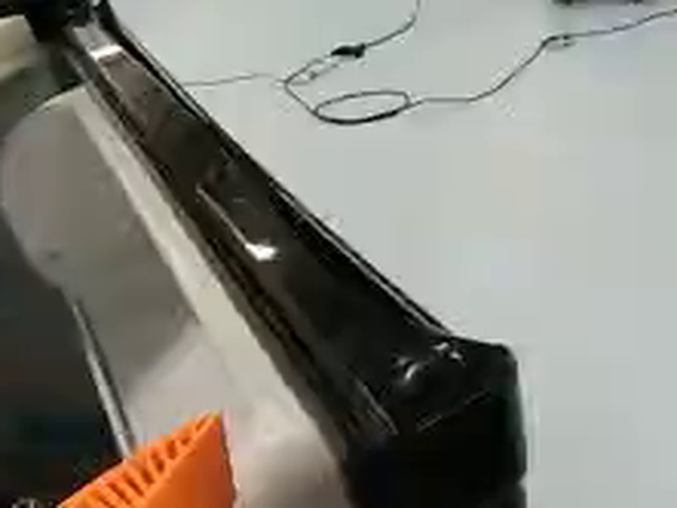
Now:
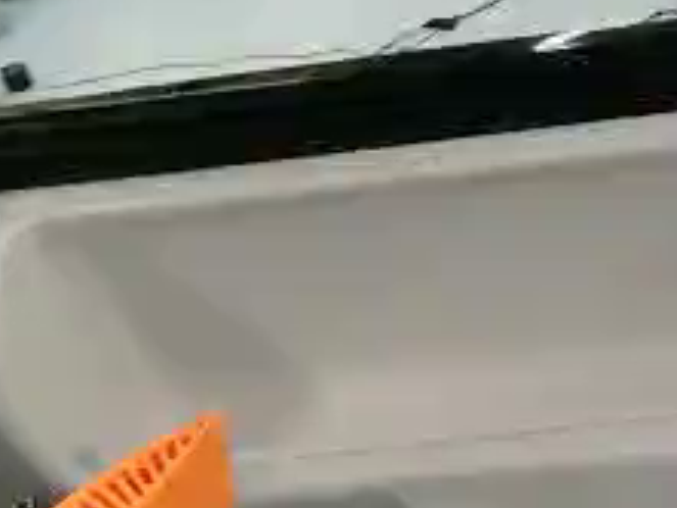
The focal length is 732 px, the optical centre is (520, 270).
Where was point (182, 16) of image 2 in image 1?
hidden
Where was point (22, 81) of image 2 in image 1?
out of view
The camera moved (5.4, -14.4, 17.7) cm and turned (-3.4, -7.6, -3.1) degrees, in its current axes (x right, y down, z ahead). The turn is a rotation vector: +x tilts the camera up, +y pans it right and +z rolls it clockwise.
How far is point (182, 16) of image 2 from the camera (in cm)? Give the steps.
Same point in image 1: hidden, so can't triangulate
Depth by eye ≈ 328.2 cm
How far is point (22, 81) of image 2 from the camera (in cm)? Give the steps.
Same point in image 1: out of view, so can't triangulate
Depth by eye ≈ 275.3 cm
